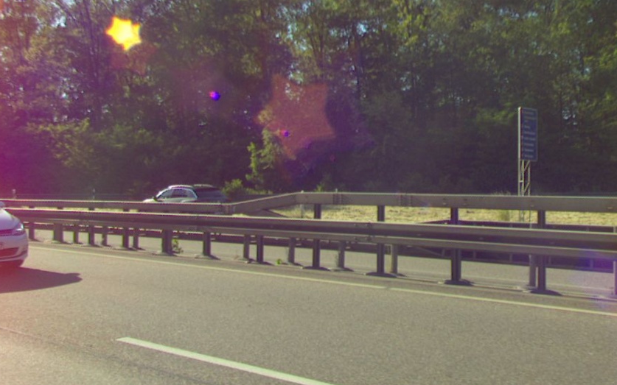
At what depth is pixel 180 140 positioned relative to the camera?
77.3 m

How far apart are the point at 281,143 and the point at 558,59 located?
26.4m

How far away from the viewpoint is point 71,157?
6521cm

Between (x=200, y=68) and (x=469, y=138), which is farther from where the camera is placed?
(x=200, y=68)

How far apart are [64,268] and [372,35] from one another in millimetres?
63859

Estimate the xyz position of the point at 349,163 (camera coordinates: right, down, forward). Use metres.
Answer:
(3.15, -2.15, 56.04)

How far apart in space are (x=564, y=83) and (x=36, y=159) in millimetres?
48012

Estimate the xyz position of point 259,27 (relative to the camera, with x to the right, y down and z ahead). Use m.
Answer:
(-4.51, -15.22, 69.40)

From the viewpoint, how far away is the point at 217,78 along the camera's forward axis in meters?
78.1

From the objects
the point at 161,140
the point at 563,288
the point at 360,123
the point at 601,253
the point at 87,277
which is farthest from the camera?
the point at 161,140

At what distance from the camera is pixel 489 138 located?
52557 mm

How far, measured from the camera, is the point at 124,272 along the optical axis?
1156 cm

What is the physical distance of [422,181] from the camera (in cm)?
5322

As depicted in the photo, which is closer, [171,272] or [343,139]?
[171,272]

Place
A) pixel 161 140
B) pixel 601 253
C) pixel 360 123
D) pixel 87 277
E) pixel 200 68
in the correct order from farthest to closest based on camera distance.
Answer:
pixel 161 140
pixel 200 68
pixel 360 123
pixel 87 277
pixel 601 253

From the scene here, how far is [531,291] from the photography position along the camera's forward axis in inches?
479

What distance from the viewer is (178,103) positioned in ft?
228

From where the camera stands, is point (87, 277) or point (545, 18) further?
point (545, 18)

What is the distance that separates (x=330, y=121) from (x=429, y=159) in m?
8.32

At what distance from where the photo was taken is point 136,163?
67.6 meters

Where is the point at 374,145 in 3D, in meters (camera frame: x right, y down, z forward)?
(4.92, -3.37, 53.97)

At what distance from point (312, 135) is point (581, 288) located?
1759 inches

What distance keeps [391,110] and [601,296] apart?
43.4m
